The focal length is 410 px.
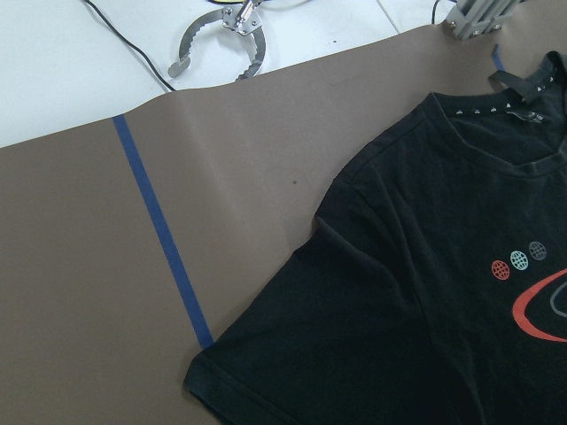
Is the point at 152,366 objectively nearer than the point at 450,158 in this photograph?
Yes

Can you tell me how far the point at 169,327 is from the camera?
12.12 inches

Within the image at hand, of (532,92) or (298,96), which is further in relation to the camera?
(532,92)

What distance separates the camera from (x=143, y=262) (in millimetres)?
321

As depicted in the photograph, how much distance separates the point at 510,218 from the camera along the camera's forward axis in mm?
384

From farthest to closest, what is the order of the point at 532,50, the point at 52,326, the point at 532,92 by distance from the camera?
the point at 532,50 → the point at 532,92 → the point at 52,326

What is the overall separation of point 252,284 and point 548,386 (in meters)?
0.255

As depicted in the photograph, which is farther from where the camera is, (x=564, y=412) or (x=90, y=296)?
(x=564, y=412)

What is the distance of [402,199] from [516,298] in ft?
0.425

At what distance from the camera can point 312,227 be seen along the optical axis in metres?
0.355

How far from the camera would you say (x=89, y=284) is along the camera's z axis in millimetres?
309

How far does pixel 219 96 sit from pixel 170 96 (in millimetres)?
44

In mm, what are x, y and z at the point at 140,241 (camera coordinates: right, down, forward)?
(-113, 21, 326)

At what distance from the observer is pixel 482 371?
1.080 ft

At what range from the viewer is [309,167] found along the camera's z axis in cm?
37.4

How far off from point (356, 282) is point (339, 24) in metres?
0.404

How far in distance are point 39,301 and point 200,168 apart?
0.519ft

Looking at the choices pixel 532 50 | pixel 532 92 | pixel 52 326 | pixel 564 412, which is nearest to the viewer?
pixel 52 326

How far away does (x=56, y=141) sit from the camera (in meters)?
0.342

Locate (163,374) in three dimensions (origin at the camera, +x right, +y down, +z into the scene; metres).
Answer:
(-0.087, 0.115, 0.296)

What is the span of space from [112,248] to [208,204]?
0.268 ft

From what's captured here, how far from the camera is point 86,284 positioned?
30.9 centimetres

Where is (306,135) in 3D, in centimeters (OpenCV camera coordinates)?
(2.1, -7.5, 38.5)
